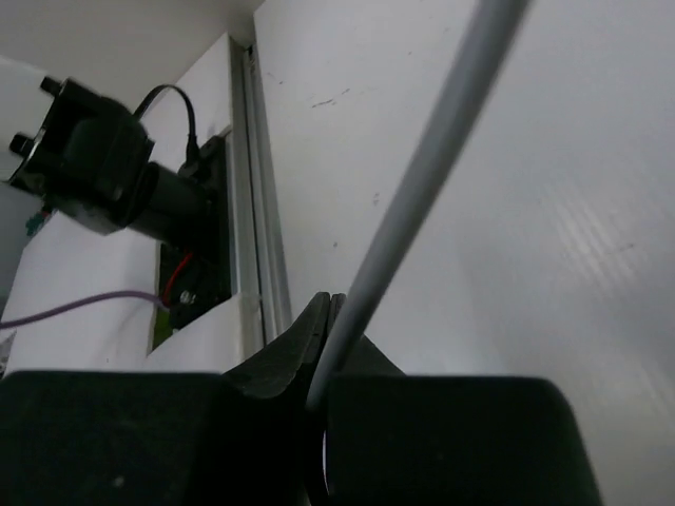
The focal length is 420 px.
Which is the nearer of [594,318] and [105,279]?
[594,318]

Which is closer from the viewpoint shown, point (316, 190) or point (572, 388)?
point (572, 388)

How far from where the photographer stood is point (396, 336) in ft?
0.732

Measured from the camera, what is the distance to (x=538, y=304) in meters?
0.185

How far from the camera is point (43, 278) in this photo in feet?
2.103

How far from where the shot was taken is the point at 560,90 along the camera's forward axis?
21.8 cm

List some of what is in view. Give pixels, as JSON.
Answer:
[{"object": "cable", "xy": [422, 179]}]

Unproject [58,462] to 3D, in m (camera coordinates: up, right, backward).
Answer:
(-0.015, -0.021, -0.029)

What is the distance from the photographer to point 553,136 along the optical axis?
0.692 ft

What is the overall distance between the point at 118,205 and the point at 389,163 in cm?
19.9

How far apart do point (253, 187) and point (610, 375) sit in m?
0.306

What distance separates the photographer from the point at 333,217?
290mm

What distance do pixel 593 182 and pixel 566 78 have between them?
2.64 inches

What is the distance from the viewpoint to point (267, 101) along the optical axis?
41.4 centimetres

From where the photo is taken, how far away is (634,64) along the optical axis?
0.653 feet

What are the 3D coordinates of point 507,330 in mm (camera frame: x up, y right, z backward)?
(-37, 74, -188)

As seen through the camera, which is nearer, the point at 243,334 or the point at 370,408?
the point at 370,408
